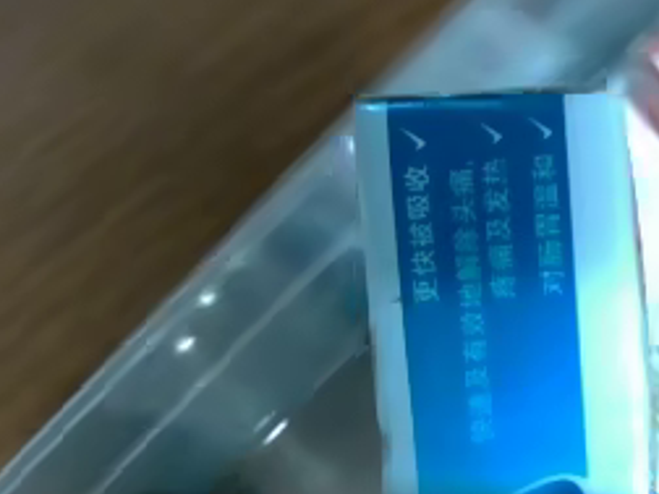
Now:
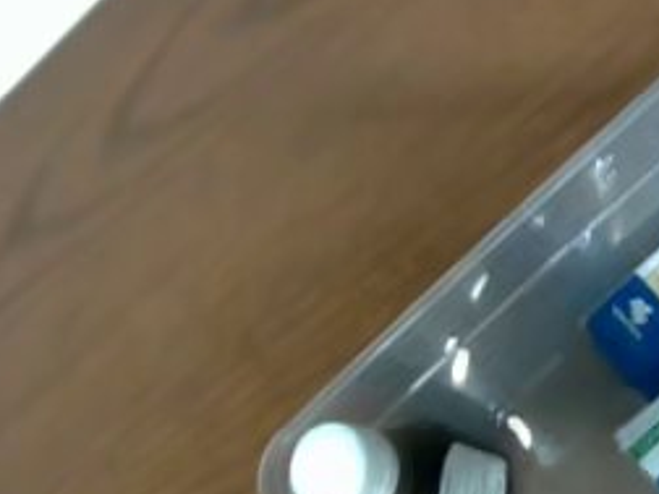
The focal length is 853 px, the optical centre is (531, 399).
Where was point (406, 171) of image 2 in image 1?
[79, 114]
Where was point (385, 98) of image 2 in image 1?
[33, 4]
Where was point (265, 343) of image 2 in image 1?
out of view
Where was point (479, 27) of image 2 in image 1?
out of view
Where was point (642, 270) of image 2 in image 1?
hidden
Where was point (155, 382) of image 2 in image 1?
out of view
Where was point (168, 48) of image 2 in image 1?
out of view
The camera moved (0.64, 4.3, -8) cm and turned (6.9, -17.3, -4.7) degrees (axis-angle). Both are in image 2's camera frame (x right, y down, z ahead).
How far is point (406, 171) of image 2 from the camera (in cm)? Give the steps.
Same point in image 1: (79, 114)
Lens distortion: small
Corrected for the turn = (79, 114) rotated by (-6.9, 17.3, 4.7) degrees = (397, 225)
Shift in y = 225 - 171 = 54 px
Pixels from centre = 225 - 399 = -174 px
Depth = (focal length × move down - pixels from centre × move ahead) / shift = (853 × 4.3 - (-174) × (-8)) / 54 = (3667.9 - 1392) / 54 = 2275.9 / 54 = 42.1 cm
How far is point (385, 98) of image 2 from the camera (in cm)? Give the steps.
Same point in image 1: (33, 4)
Lens distortion: too large to triangulate
Depth ≈ 44.5 cm
